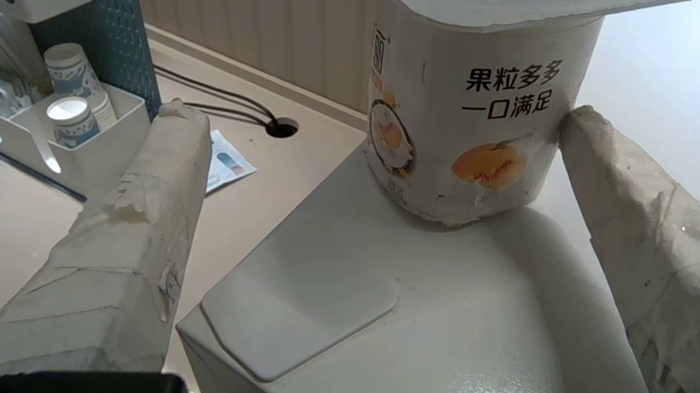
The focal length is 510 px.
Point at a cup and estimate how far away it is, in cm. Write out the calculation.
Position in the image: (68, 111)
Edges: (60, 98), (82, 143)
Apparent size = √((82 − 60)² + (143 − 98)²) = 50 px
Actual size ≈ 7.0 cm
Distance from the camera = focal length × actual size ÷ apparent size = 510 × 7.0 ÷ 50 = 71.4 cm
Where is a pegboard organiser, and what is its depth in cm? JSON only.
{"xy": [103, 26], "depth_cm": 74.6}
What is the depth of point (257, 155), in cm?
86.0
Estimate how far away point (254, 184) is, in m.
0.808
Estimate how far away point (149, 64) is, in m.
0.750
